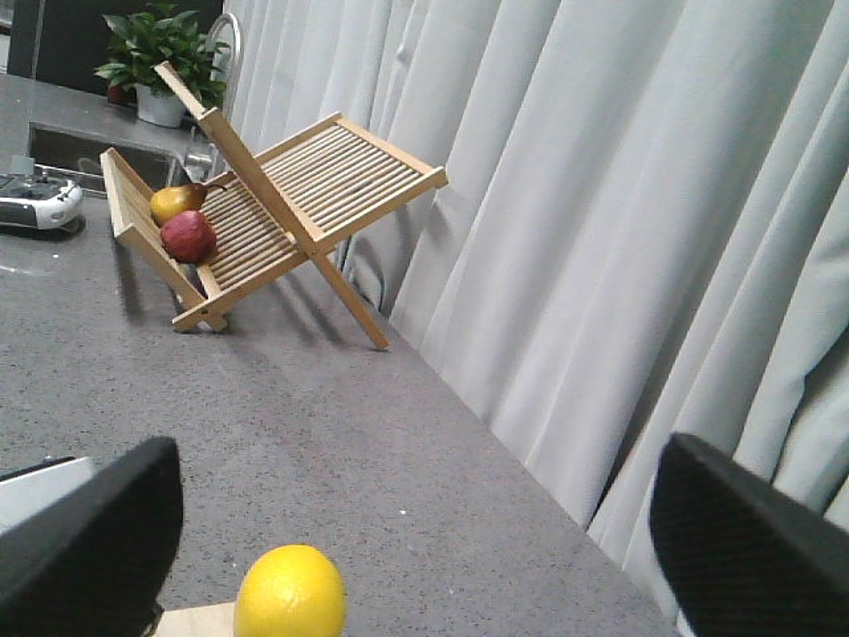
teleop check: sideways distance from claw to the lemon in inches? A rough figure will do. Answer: 3 inches to the left
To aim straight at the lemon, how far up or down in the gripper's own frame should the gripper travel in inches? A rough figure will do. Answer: 8 inches down
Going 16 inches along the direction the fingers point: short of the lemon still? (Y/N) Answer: N
